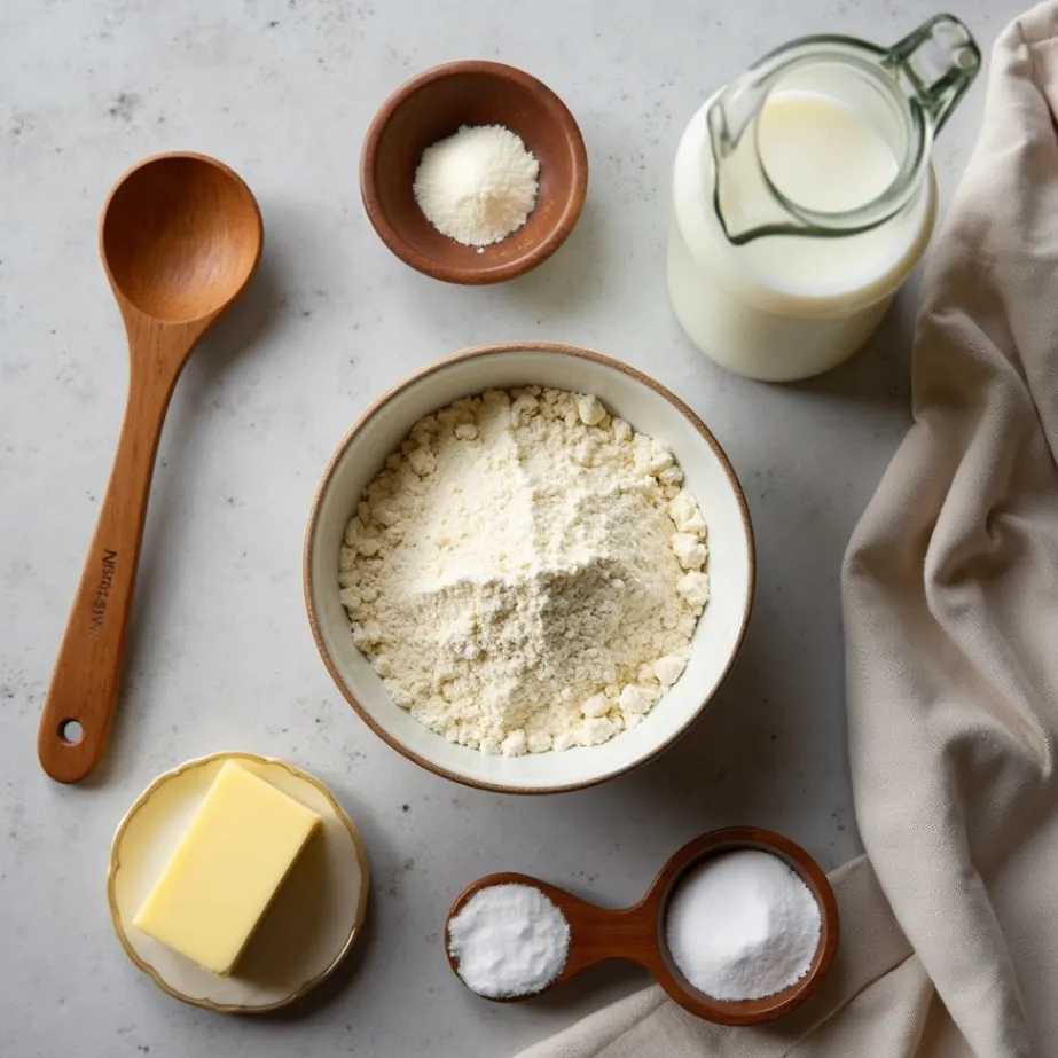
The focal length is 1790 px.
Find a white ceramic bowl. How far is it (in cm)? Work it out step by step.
Position in the image: (644, 418)
Endpoints: (342, 443), (723, 673)
Size in pixels = √((723 − 342)² + (673 − 443)²) = 445 px
Physical size ≈ 16.4 cm
Distance = focal length × physical size / size in pixels = 1790 × 16.4 / 445 = 66.0 cm
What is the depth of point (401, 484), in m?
0.682
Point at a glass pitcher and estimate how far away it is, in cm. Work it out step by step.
Position in the image: (809, 197)
Endpoints: (716, 359), (940, 15)
Size in pixels = √((940 − 716)² + (359 − 15)²) = 411 px
Physical size ≈ 14.3 cm
Distance = focal length × physical size / size in pixels = 1790 × 14.3 / 411 = 62.3 cm
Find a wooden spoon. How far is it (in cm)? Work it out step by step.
Position in the image: (165, 319)
Endpoints: (64, 782), (197, 158)
Size in pixels = √((197 − 64)² + (782 − 158)²) = 638 px
Physical size ≈ 25.4 cm
Distance = focal length × physical size / size in pixels = 1790 × 25.4 / 638 = 71.3 cm
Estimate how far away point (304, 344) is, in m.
0.725
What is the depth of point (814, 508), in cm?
72.3
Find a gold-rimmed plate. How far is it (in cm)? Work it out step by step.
Position in the image: (290, 918)
Endpoints: (118, 831), (352, 943)
Size in pixels = √((352 − 118)² + (943 − 831)²) = 259 px
Physical size ≈ 10.2 cm
Distance = focal length × physical size / size in pixels = 1790 × 10.2 / 259 = 70.5 cm
